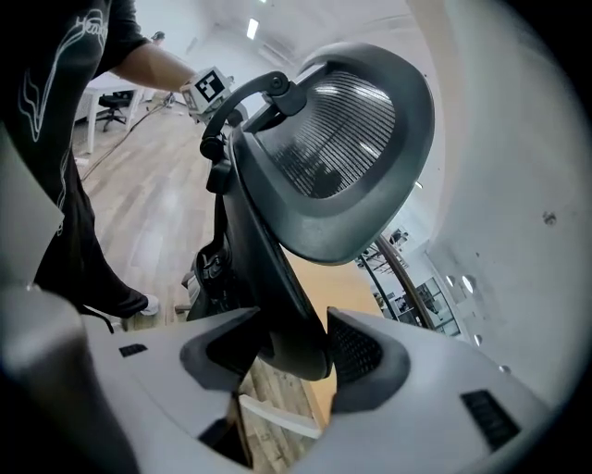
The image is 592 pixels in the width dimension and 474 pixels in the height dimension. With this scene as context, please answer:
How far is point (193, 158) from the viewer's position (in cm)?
172.6

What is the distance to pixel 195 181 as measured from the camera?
1.511 metres
